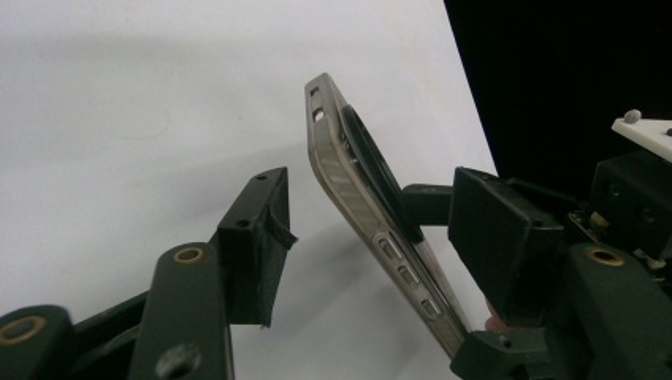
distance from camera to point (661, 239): 0.14 metres
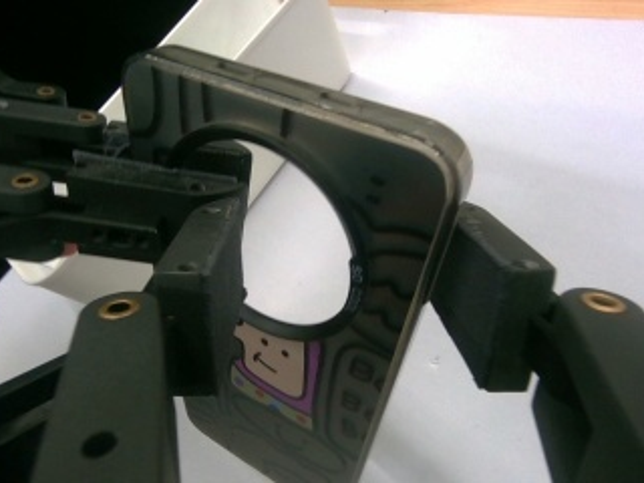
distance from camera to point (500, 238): 0.08 metres
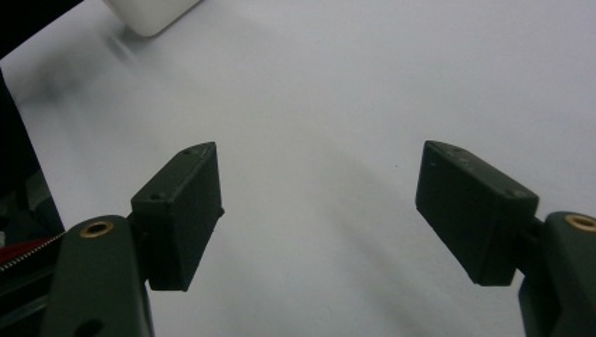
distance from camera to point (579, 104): 0.17 metres
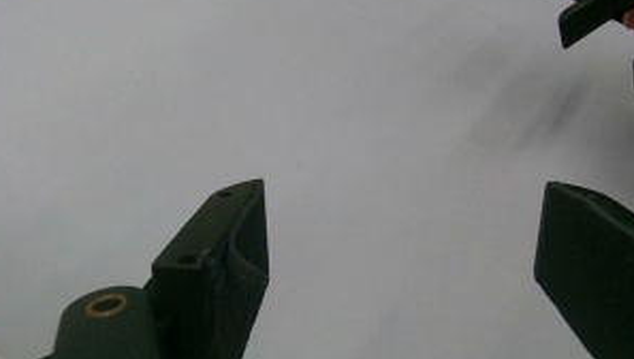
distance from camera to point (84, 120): 0.28 metres
